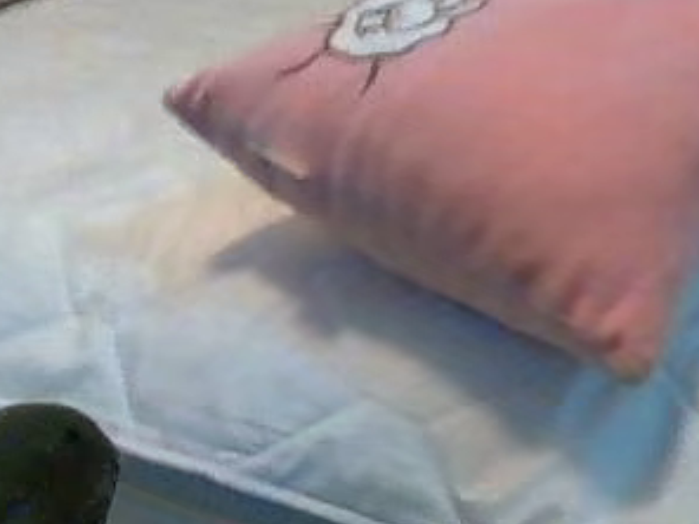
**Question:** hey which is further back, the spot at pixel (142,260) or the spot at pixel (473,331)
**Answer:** The spot at pixel (142,260)

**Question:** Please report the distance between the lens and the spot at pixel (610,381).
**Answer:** 15.8 inches

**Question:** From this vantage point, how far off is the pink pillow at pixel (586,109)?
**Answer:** 14.7 inches

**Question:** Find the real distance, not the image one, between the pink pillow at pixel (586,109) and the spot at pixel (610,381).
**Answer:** 4.5 inches

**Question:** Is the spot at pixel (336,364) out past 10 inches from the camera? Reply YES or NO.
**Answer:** YES

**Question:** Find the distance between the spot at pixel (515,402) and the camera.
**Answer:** 16.0 inches

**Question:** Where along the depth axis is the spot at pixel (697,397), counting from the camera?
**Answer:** 15.4 inches

